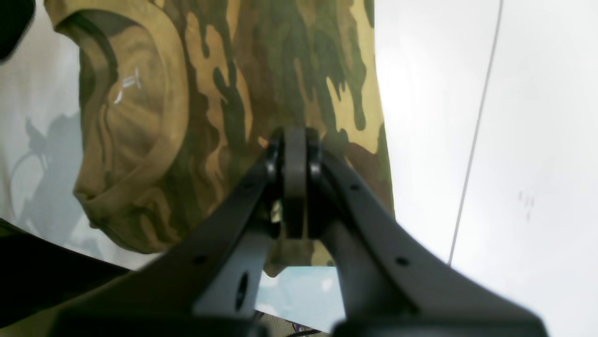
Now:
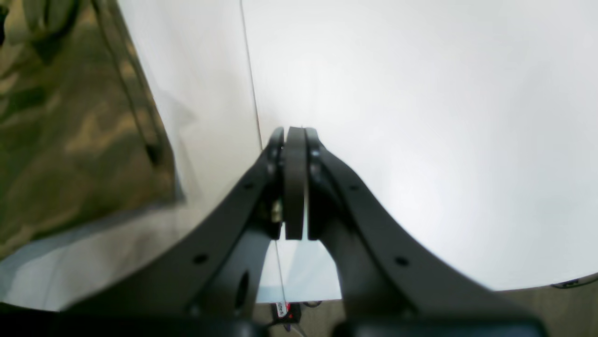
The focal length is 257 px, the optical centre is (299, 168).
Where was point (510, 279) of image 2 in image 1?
out of view
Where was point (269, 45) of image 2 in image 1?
[510, 97]
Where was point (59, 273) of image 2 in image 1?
hidden
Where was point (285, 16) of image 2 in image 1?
[540, 71]
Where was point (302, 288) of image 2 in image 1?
out of view
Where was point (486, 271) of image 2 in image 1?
out of view
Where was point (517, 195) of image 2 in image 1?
out of view
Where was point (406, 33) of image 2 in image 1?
out of view
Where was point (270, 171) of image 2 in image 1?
on the gripper
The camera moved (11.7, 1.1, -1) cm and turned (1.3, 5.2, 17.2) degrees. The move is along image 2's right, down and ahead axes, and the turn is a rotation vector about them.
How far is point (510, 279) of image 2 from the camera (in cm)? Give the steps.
Match in image 1: out of view, so can't triangulate
Estimated depth ~ 17.0 cm
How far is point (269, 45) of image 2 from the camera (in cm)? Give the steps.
Match in image 1: (510, 97)
Lens distortion: small
Corrected for the turn = (510, 97) rotated by (-1.3, -5.2, -17.2) degrees = (446, 56)
Parallax in x = 446 - 269 = 177 px
Pixels from centre = 446 - 299 = 147 px
Depth = (focal length * move right - pixels from centre * move ahead) / parallax = (257 * 11.7 - 147 * (-1)) / 177 = (3006.9 - (-147)) / 177 = 3153.9 / 177 = 17.8 cm
